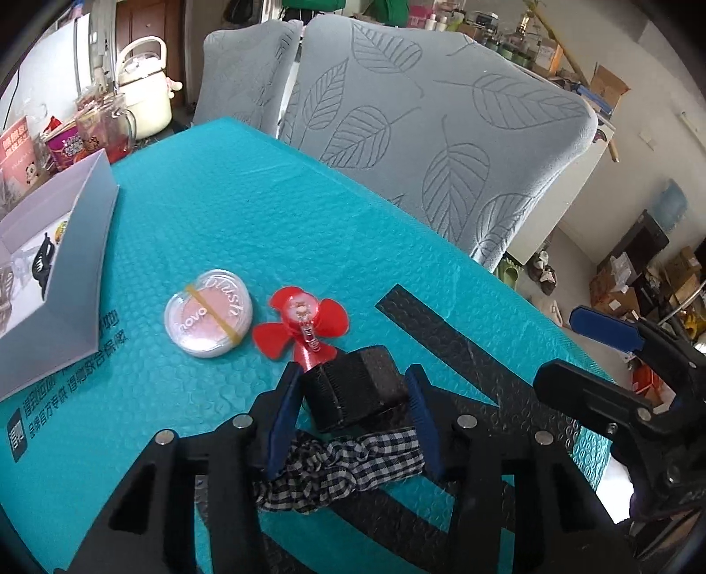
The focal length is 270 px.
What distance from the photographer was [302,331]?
0.13m

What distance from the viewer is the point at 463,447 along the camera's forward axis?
6.7 cm

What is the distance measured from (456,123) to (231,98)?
0.58 metres

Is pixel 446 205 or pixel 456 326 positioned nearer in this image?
pixel 456 326

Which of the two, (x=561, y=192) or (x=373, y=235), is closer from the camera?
(x=373, y=235)

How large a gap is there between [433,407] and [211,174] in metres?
0.28

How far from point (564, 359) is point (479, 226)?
202 mm

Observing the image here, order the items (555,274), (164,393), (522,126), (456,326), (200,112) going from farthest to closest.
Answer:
(555,274) → (200,112) → (522,126) → (456,326) → (164,393)

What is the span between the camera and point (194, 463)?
6.1 cm

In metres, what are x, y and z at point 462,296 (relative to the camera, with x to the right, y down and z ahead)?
(0.077, -0.001, 0.178)

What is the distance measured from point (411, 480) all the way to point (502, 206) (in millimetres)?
303

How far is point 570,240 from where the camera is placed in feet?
5.68

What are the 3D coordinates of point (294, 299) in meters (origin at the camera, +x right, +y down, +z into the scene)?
(-0.029, 0.000, 0.133)

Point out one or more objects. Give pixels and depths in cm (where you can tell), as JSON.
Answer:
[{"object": "black-and-white checked scrunchie", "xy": [340, 464], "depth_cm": 9.9}, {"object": "teal mat", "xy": [265, 212], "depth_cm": 20.5}, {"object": "round pink blush compact", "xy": [208, 312], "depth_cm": 13.9}, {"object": "white box", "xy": [66, 247]}, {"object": "black hexagonal cap", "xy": [353, 391], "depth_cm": 9.8}, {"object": "red propeller toy", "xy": [302, 325], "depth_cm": 12.6}]

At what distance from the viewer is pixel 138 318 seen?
0.14m

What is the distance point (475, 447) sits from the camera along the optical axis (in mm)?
63

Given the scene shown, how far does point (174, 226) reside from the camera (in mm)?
186

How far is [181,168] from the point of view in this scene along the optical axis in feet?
0.76
